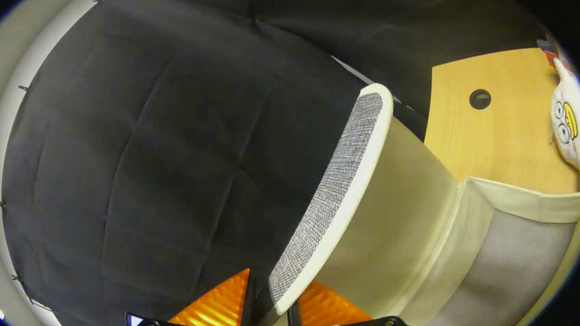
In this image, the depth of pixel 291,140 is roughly 80.1 cm.
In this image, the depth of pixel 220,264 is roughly 71.3 cm.
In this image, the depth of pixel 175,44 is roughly 68.7 cm.
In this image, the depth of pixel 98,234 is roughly 56.4 cm.
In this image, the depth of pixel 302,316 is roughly 7.7 cm.
